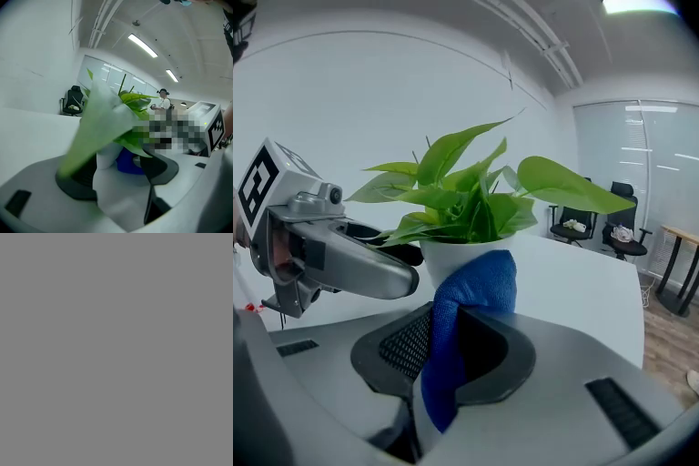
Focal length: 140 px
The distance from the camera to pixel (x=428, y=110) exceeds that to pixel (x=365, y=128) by 15.9cm.
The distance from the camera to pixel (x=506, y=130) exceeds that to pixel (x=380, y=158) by 47.1cm.
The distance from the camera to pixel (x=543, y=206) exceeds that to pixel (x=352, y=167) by 121.8cm.
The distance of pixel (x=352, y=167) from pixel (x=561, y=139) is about 266.6cm.
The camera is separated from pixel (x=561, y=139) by 173.0cm.
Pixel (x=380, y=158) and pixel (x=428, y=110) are 42.5cm apart.
